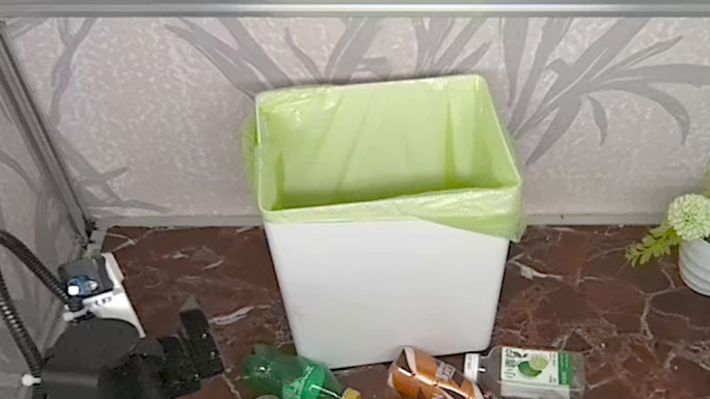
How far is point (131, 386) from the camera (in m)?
0.541
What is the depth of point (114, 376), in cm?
52.6
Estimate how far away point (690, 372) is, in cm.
106.3
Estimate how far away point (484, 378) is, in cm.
102.4
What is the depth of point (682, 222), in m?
1.041
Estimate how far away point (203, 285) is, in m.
1.164
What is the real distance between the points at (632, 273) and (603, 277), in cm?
4.7
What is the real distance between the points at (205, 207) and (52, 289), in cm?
69.5
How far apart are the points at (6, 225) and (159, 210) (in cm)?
24.7
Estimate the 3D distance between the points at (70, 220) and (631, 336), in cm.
90.1
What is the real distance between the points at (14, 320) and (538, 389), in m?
0.667
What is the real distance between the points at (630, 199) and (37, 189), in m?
0.938
